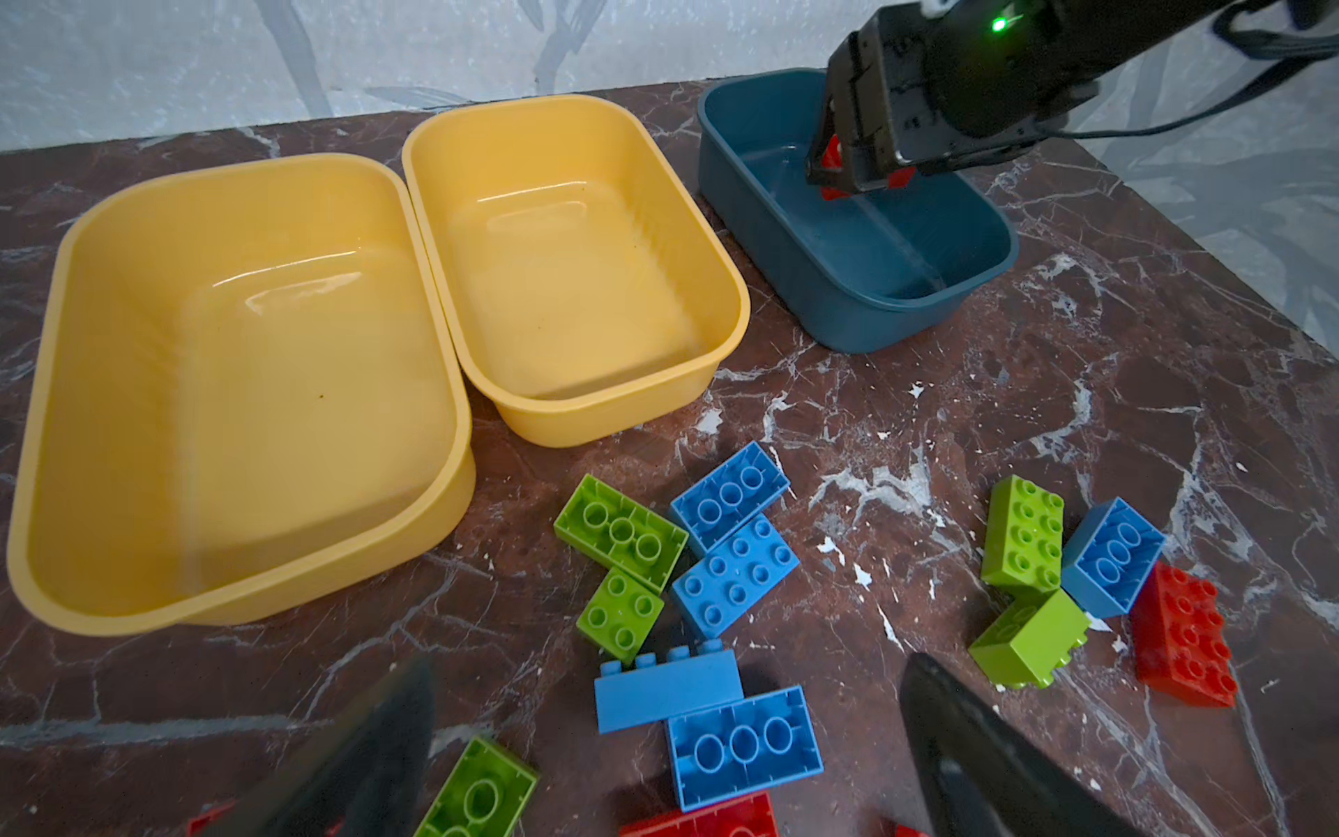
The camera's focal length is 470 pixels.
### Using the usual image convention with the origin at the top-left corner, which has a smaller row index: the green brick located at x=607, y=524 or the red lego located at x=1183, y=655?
the green brick

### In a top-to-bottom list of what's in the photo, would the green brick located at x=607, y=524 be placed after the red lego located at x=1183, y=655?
no

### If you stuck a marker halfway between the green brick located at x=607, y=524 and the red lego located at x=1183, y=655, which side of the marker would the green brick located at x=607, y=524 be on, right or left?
left

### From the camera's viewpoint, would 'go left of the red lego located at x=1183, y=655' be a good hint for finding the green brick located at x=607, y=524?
yes

